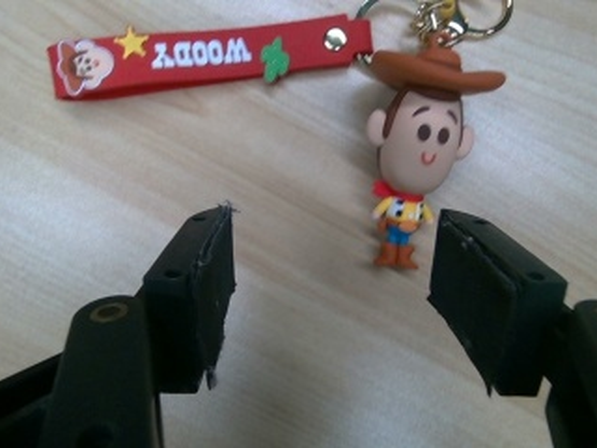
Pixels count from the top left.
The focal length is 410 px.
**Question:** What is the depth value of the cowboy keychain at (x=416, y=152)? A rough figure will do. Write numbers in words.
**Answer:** one hundred twenty-five millimetres

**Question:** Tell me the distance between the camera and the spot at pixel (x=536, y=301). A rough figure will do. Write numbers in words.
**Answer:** seventy millimetres

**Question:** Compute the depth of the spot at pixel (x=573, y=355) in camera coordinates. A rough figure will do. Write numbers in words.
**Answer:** sixty-five millimetres

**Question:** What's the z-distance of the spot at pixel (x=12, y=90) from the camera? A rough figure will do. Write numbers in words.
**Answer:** one hundred forty-five millimetres

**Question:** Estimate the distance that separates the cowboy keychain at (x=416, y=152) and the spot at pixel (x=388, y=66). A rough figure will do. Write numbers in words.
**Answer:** twenty-seven millimetres

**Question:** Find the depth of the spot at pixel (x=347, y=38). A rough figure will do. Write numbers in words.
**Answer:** one hundred thirty-nine millimetres

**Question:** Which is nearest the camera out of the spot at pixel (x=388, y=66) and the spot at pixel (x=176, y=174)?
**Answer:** the spot at pixel (x=388, y=66)

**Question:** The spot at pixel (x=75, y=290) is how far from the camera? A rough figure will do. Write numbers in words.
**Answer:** one hundred forty-six millimetres

